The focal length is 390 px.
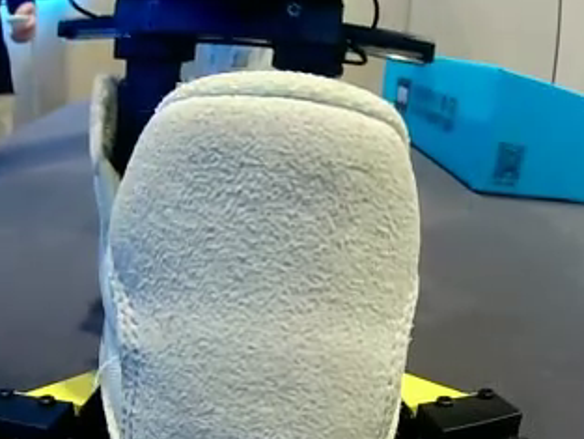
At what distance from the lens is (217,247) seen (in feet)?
0.23

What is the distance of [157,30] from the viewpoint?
11.2 centimetres

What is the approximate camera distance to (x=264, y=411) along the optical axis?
0.07 m

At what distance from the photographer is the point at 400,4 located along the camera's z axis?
1.64 metres

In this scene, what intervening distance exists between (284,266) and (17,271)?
0.21 meters

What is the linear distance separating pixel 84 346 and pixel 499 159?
42.6cm

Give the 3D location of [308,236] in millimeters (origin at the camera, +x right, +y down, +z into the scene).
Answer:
(3, 3, 69)

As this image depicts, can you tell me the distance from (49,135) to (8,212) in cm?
28.5

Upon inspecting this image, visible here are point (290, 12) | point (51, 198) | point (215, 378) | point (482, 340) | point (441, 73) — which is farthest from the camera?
point (441, 73)

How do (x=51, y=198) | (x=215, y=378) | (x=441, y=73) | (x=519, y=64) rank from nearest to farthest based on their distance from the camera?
(x=215, y=378) → (x=51, y=198) → (x=441, y=73) → (x=519, y=64)

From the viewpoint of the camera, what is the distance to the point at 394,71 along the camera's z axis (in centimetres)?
63.8

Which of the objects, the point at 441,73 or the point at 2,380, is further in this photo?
the point at 441,73

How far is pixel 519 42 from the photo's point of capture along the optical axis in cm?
157.7

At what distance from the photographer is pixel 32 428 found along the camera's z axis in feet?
0.20

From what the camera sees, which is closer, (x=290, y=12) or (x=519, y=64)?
(x=290, y=12)

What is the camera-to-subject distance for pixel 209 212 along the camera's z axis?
69 mm

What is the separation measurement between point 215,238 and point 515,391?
0.553 ft

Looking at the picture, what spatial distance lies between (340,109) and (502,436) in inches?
3.18

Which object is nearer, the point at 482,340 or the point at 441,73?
the point at 482,340

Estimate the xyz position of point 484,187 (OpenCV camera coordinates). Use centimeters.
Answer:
(22.0, -3.6, 40.9)

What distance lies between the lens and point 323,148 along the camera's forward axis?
0.232 feet

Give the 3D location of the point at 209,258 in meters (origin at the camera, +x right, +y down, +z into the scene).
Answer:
(-0.015, 0.007, 0.069)

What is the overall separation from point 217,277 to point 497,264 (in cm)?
26.1
